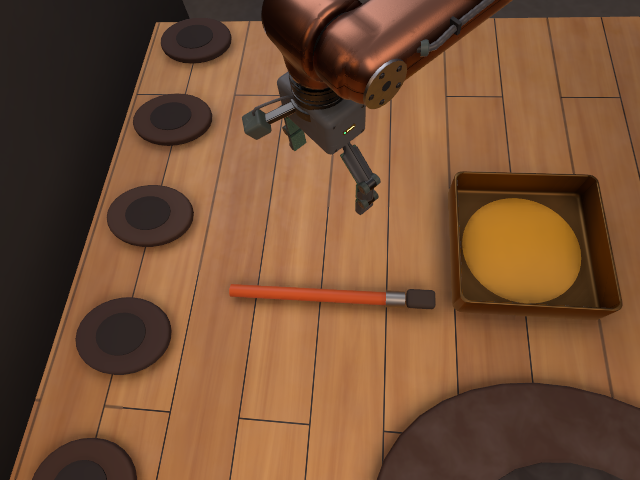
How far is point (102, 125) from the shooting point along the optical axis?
1.196 metres

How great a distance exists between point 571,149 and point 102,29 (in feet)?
3.934

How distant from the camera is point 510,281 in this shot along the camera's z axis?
70.1cm

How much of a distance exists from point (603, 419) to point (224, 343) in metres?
0.568

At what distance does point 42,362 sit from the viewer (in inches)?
39.75

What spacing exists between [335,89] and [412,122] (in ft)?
1.698

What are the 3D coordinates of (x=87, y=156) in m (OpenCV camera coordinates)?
(-0.615, -0.221, 1.138)

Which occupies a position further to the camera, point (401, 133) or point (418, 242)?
point (401, 133)

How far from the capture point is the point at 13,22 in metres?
0.888

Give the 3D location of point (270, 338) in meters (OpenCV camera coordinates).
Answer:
(-0.081, 0.161, 0.705)

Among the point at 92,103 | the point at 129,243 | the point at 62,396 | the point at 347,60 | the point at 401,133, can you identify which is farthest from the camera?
the point at 92,103

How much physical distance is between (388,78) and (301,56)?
0.080 m

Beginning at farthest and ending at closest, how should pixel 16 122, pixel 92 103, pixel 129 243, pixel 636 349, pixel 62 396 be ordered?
pixel 92 103 > pixel 16 122 > pixel 129 243 > pixel 62 396 > pixel 636 349

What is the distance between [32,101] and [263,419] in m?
0.847

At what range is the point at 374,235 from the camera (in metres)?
0.762

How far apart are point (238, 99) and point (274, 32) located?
548 millimetres

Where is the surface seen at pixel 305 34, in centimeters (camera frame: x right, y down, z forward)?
(-1.2, -17.3, 36.2)

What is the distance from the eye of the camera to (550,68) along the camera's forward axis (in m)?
0.876

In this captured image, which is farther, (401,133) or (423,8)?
(401,133)

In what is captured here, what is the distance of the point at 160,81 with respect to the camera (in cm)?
95.1

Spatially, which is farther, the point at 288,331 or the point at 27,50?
the point at 27,50

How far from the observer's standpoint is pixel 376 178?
53.6 cm

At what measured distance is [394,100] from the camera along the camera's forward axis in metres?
0.877
